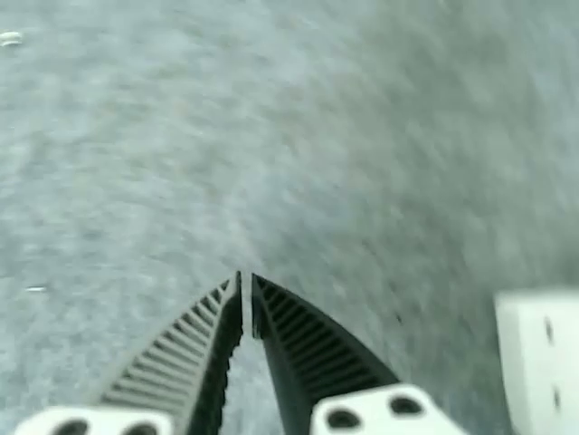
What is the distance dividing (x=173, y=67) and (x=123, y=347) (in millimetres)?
102

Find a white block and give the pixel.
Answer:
[538, 363]

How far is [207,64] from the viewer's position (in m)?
0.14

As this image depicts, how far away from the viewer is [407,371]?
5.74 inches

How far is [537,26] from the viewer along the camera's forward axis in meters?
0.14

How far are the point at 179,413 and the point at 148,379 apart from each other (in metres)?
0.01

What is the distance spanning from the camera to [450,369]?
0.14 metres

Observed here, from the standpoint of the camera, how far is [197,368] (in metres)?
0.09

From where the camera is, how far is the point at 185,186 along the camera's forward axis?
147 mm

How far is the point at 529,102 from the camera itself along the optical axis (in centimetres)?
13.8

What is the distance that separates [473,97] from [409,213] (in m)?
0.04

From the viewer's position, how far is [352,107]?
0.14m

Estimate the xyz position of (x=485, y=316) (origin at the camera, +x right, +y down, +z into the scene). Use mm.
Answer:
(71, 35, 143)

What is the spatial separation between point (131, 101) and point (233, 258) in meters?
0.07

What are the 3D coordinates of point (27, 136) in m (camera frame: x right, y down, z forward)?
(-0.092, -0.028, 0.150)
